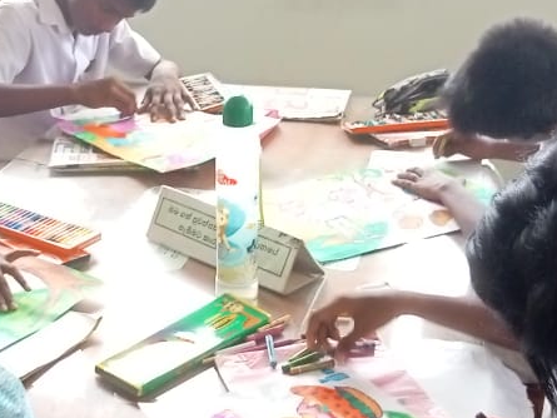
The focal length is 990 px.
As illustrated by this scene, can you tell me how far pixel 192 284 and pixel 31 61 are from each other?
987 mm

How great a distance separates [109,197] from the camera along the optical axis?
148 centimetres

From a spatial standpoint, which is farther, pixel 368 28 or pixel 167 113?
pixel 368 28

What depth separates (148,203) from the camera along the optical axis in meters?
1.46

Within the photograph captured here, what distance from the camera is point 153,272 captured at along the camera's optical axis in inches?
48.8

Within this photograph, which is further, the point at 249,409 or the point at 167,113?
the point at 167,113

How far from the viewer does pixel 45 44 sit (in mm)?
2028

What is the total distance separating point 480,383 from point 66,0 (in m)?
1.34

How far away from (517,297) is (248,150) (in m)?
0.39

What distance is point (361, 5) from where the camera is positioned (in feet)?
8.80

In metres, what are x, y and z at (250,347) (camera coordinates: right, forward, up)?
(-0.03, 1.05, -0.15)

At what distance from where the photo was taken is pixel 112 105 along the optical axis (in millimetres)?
1823

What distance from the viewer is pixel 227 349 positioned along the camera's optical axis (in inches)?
41.3

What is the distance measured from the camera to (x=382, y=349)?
1.07m

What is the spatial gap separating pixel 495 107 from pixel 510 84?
0.04m

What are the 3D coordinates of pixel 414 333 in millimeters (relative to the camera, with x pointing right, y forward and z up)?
(151, 1115, -139)

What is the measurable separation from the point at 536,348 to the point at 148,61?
1.57 m

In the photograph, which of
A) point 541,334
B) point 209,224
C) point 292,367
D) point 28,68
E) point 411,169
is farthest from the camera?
point 28,68

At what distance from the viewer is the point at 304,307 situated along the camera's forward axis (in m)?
1.16

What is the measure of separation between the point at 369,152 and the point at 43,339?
0.81m

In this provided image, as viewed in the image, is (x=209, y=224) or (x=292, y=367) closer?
(x=292, y=367)

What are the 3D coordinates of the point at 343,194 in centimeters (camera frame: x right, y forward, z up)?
(10, 150, 2)

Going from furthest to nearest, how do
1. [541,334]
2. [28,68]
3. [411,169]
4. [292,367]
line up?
[28,68] > [411,169] > [292,367] > [541,334]
